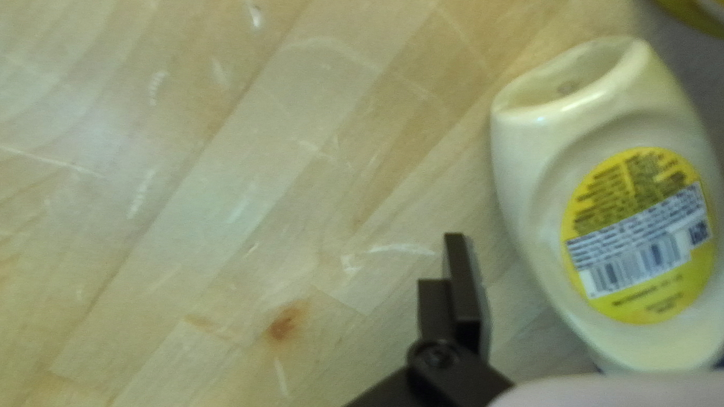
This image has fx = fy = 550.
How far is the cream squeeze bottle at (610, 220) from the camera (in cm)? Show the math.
Actual size: about 5.9 cm
Edge pixels: (524, 257), (720, 173)
Size in the image = sqrt((720 - 524)^2 + (257 - 173)^2) = 213 px
Distance = focal length * actual size / size in the image = 550 * 5.9 / 213 = 15.2 cm
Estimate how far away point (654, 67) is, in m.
0.142
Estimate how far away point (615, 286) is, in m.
0.162
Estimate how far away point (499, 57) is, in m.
0.166
